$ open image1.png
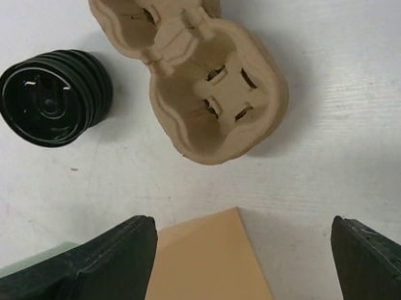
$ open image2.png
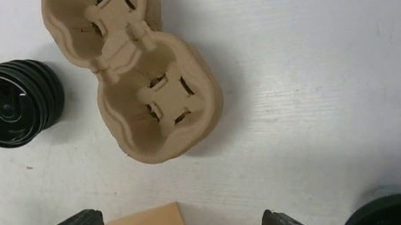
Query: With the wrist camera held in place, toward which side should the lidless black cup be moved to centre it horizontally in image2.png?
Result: Right.
